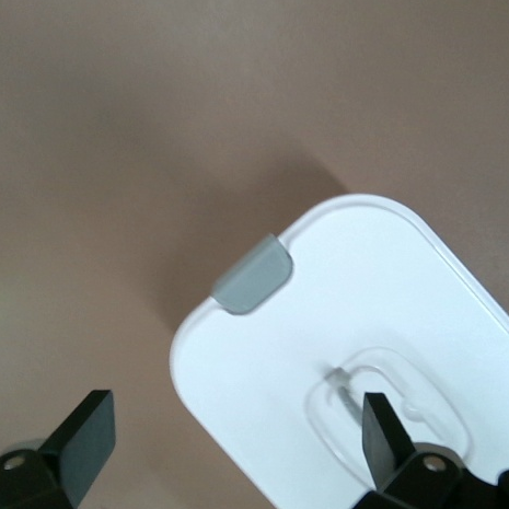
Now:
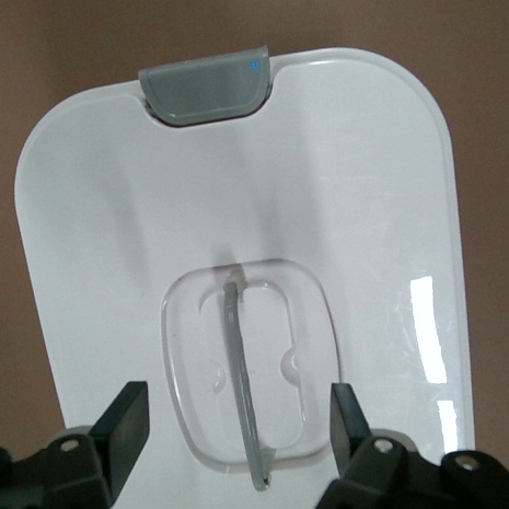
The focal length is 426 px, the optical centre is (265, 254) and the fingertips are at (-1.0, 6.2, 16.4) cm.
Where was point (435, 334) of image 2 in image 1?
[492, 342]
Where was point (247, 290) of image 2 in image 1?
[352, 380]
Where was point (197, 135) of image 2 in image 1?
[265, 310]
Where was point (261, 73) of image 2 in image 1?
[280, 255]
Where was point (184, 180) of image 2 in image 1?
[274, 339]
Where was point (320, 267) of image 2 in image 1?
[387, 341]
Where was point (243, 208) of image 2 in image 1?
[319, 335]
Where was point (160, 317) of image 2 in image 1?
[308, 424]
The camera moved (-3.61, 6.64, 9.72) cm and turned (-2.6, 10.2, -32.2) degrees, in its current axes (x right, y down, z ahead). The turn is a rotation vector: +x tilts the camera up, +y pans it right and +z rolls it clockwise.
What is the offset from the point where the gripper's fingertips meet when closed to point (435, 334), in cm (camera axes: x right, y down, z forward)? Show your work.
Match in image 1: (492, 342)
Lens distortion: small
With the camera's turn undone = (492, 342) rotated by (2.6, -10.2, 32.2) degrees = (335, 398)
Shift in x = 335 - 435 = -100 px
Pixels from centre = 335 - 265 = 70 px
Depth = (focal length * move right - pixels from centre * move ahead) / shift = (426 * (-3.61) - 70 * 9.72) / (-100) = (-1537.86 - 680.4) / (-100) = -2218.26 / (-100) = 22.2 cm
Right of the camera = (x - centre x) * depth / focal length = (435 - 265) * 22.2 / 426 = 8.9 cm
Down from the camera = (y - centre y) * depth / focal length = (334 - 254) * 22.2 / 426 = 4.2 cm
Offset = (right, down, depth) - fingertips = (8.9, 4.2, 22.2) - (-1.0, 6.2, 16.4) = (9.9, -2.0, 5.8) cm
Between the fingers? no
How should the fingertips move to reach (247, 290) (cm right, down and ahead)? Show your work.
Match in image 1: (352, 380)
Lens distortion: small
With the camera's turn undone = (352, 380) rotated by (2.6, -10.2, 32.2) degrees = (205, 365)
Shift in y = 365 - 290 = 75 px
Pixels from centre = 365 - 254 = 111 px
Depth = (focal length * move down - pixels from centre * move ahead) / shift = (426 * 6.64 - 111 * 9.72) / 75 = (2828.64 - 1078.92) / 75 = 1749.72 / 75 = 23.3 cm
Right of the camera = (x - centre x) * depth / focal length = (247 - 265) * 23.3 / 426 = -1.0 cm
Down from the camera = (y - centre y) * depth / focal length = (290 - 254) * 23.3 / 426 = 2.0 cm
Offset = (right, down, depth) - fingertips = (-1.0, 2.0, 23.3) - (-1.0, 6.2, 16.4) = (0.0, -4.2, 6.9) cm
Between the fingers? no
